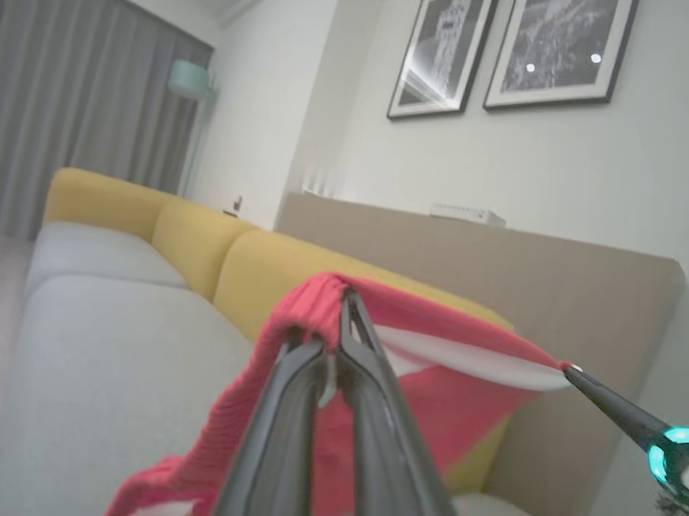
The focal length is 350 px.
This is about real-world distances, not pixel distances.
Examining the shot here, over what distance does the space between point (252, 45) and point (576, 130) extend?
2.283 meters

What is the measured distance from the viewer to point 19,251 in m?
2.231

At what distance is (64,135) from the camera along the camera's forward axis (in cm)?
266.5

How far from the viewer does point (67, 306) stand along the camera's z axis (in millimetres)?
879

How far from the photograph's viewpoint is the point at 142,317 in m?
0.936

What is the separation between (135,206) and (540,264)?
7.850 feet

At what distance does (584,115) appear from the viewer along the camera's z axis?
44.63 inches

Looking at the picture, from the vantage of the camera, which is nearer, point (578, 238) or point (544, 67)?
point (578, 238)

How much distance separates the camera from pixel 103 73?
2.744 metres

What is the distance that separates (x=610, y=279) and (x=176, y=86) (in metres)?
3.001

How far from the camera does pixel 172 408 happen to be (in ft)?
1.914

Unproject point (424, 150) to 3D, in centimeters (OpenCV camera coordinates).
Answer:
(35.3, -47.3, 158.0)

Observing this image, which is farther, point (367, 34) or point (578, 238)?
point (367, 34)

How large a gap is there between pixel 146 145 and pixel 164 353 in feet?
9.601

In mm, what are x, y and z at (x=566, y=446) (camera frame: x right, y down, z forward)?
(484, 410, 745)

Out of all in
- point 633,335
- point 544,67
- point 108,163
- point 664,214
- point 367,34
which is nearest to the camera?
point 633,335

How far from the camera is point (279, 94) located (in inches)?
80.96

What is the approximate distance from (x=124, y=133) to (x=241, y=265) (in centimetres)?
242.8

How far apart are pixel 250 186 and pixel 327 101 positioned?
2.178 feet

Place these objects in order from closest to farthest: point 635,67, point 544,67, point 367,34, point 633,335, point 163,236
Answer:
point 633,335 < point 635,67 < point 544,67 < point 367,34 < point 163,236

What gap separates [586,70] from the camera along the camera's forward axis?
3.715 feet

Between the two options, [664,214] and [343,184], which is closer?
[664,214]

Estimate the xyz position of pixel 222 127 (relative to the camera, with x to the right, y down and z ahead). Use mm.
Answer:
(-929, -998, 2679)
